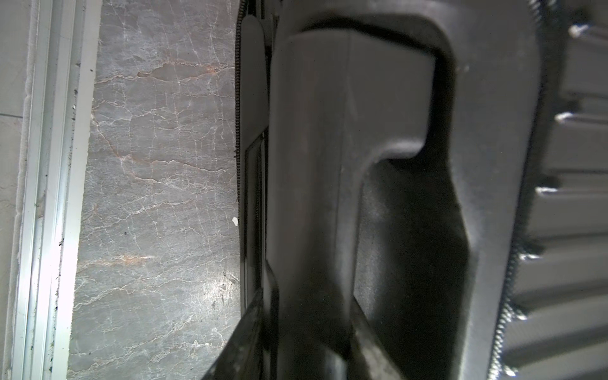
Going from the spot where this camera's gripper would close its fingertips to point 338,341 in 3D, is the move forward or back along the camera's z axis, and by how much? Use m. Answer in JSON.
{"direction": "back", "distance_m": 0.030}

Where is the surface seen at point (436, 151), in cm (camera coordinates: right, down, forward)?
(4.2, -1.0, 6.7)

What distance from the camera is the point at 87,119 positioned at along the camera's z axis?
0.672 ft

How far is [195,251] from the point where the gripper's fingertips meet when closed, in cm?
19.3

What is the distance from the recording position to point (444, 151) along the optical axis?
6.6cm

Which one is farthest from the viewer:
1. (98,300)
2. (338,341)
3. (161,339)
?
(161,339)

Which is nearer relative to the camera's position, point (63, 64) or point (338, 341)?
point (338, 341)

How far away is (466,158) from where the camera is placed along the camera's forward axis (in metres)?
0.067

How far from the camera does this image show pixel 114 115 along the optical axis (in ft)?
0.686

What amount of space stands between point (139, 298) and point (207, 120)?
7.82 inches

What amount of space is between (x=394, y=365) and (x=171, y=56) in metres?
0.278

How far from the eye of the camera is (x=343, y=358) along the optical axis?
2.62 inches

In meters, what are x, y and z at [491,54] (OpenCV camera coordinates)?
(0.057, -0.037, 0.064)

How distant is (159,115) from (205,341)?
250mm

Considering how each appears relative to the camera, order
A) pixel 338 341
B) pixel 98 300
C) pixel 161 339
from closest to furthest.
pixel 338 341 → pixel 98 300 → pixel 161 339

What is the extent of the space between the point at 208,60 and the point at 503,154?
0.251 metres

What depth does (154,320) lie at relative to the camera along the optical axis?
24.2 cm

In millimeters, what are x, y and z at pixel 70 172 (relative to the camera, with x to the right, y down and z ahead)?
(-228, -11, 207)

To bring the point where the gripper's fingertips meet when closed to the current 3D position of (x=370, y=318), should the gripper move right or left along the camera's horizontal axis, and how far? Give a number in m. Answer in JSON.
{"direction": "right", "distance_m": 0.032}

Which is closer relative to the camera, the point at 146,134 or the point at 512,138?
the point at 512,138

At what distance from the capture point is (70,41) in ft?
0.643

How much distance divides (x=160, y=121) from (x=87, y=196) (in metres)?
0.100

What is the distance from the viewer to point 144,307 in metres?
0.237

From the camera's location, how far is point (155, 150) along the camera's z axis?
22.1 cm

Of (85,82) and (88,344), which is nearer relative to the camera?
(85,82)

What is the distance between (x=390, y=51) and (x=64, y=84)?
29.0cm

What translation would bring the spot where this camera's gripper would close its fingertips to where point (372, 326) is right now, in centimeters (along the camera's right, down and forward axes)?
(3.3, 1.3, 0.6)
